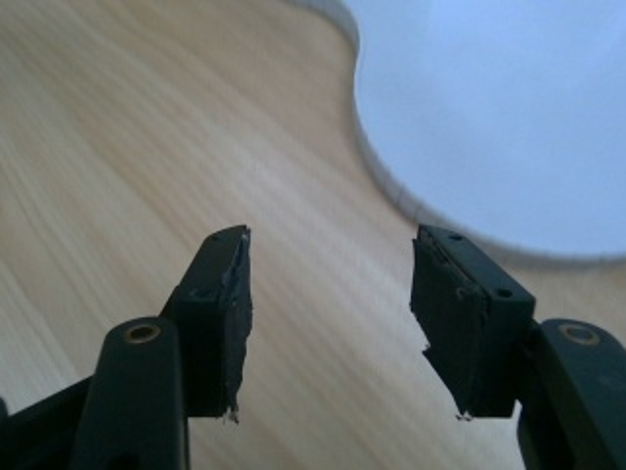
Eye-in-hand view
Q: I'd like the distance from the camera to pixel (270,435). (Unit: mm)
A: The range from the camera to pixel (270,435) is 156 mm.
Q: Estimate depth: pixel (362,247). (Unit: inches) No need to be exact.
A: From the lens, pixel (362,247) is about 7 in away.
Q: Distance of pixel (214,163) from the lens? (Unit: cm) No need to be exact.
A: Seen from the camera, pixel (214,163) lies at a depth of 21 cm.
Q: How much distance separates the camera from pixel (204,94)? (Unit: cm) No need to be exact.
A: From the viewpoint of this photo, pixel (204,94) is 22 cm away.
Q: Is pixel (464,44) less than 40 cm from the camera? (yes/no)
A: Yes
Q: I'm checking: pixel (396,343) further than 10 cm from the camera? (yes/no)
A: Yes
